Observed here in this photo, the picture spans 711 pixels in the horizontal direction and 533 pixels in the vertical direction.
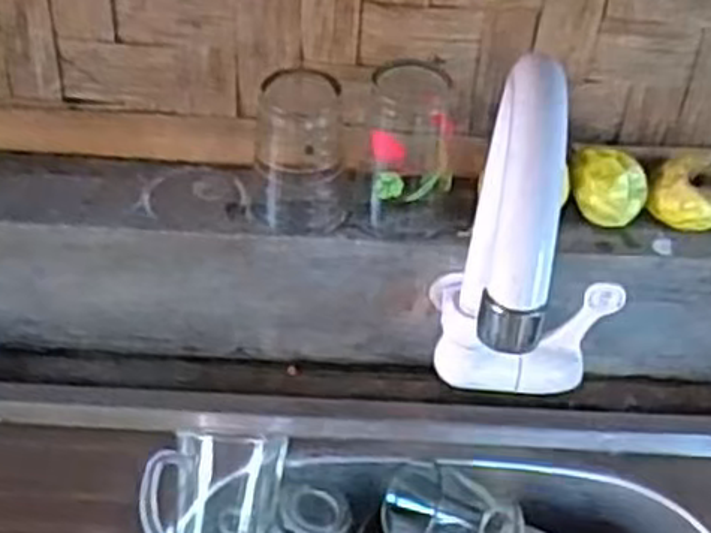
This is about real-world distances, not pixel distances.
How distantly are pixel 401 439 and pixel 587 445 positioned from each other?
129 mm

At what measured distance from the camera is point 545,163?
35.7 centimetres

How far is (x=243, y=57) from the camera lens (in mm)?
644

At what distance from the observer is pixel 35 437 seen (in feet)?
2.171

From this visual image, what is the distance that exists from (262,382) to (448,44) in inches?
10.49

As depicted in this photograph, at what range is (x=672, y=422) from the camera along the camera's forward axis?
690 millimetres

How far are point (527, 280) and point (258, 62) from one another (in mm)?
354

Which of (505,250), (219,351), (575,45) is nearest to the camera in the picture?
(505,250)

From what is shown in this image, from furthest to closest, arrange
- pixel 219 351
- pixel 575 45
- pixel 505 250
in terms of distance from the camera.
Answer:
pixel 219 351 > pixel 575 45 > pixel 505 250

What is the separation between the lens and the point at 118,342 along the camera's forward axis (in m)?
0.722

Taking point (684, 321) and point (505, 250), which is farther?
point (684, 321)

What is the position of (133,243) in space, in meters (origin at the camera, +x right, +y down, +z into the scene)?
(-0.144, -0.015, 0.642)

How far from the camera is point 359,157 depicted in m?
0.633

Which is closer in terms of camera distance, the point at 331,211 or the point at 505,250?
the point at 505,250

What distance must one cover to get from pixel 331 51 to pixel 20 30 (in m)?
0.202

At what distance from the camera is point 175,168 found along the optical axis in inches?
26.81

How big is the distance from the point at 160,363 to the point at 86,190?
0.144 metres

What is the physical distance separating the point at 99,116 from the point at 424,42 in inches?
8.94

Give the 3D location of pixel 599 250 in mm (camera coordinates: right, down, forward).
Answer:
(159, -10, 649)

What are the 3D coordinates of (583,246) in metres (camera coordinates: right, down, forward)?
(0.149, -0.013, 0.649)

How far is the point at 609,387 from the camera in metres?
0.714

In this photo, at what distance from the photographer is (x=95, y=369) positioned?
71.9 centimetres
